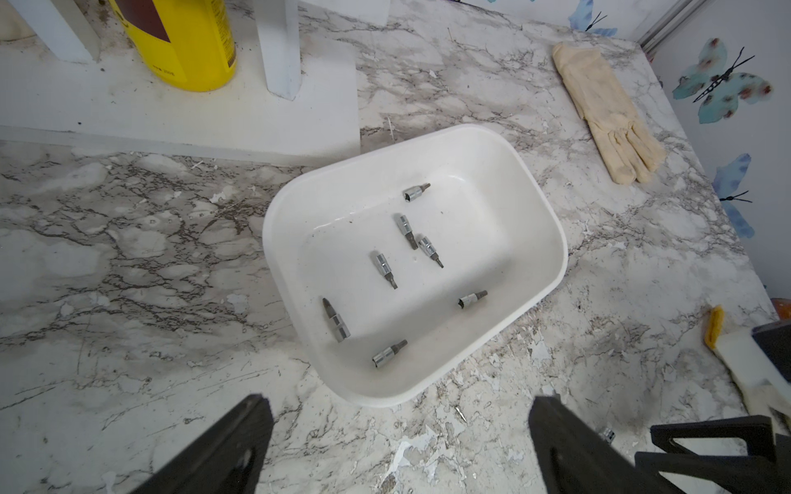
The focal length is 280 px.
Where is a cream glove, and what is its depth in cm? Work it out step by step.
Pixel: (633, 153)
Edges: (559, 43), (648, 180)
Apparent size = √((648 − 559)² + (180 − 43)²) = 163 px
True size ≈ 24.6 cm
Distance from the camera = focal length × true size ÷ apparent size = 280 × 24.6 ÷ 163 = 42.3 cm
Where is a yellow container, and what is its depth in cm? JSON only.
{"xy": [179, 31], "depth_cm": 19.8}
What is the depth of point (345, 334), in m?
0.237
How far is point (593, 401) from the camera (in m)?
0.291
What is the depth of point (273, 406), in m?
0.210
